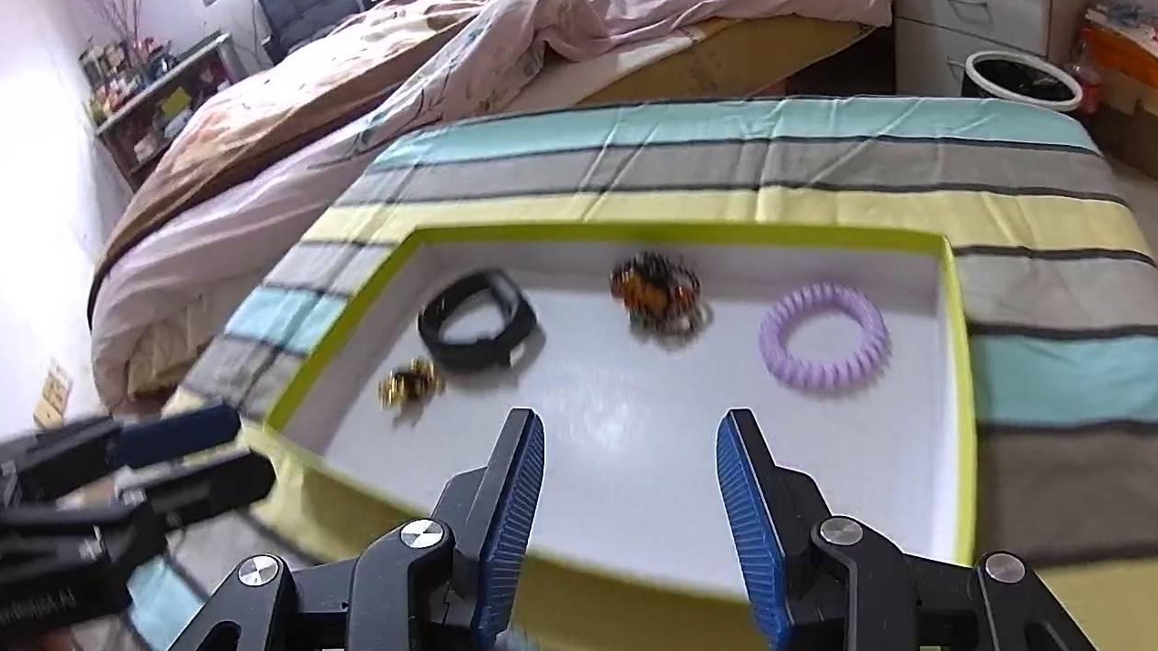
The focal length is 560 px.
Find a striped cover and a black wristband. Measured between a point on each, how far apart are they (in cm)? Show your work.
Striped cover: pixel (1022, 185), depth ≈ 25.7 cm
Black wristband: pixel (480, 355), depth ≈ 24.5 cm
Difference in the image plane ≈ 30.3 cm
Depth difference = 25.7 − 24.5 = 1.2 cm
Distance = √(difference in the image plane² + depth difference²) = √(30.3² + 1.2²) = 30.3 cm
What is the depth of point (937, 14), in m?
0.990
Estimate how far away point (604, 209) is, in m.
0.334
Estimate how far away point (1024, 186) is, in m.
0.255
